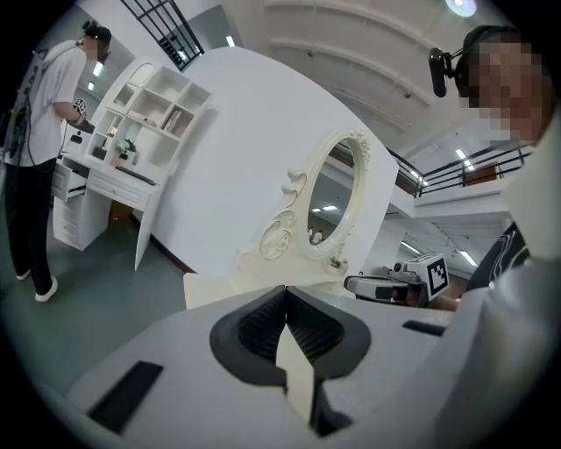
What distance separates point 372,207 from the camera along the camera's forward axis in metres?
0.952

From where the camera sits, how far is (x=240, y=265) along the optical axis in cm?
37.2

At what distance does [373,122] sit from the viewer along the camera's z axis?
3626mm

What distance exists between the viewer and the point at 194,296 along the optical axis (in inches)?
10.35

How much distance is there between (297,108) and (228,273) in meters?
1.668

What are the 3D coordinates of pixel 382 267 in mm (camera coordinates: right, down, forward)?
(3091, 1388, 3364)

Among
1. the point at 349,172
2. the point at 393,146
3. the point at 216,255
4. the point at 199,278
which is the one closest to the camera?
the point at 199,278

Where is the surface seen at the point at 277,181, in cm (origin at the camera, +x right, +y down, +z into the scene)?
(-4.0, -38.5, 121.3)

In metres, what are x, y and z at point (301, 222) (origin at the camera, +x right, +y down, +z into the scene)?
(0.070, -0.001, 0.471)

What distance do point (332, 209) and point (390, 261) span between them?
263.6 centimetres

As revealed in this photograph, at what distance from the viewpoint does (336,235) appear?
2.478 feet

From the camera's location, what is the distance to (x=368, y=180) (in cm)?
75.8

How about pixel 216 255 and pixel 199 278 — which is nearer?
pixel 199 278

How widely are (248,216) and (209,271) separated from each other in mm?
725

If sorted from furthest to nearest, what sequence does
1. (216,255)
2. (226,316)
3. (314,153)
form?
(216,255) → (314,153) → (226,316)

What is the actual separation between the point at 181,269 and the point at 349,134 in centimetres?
183.6

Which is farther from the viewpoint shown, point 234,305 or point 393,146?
point 393,146

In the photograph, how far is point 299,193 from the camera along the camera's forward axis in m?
0.427

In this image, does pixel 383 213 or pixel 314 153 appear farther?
pixel 383 213

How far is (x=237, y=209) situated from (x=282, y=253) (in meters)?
0.901

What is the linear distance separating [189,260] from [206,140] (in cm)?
134.4

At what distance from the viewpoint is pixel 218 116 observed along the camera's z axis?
48.88 inches

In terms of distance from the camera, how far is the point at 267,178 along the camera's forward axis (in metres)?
1.217
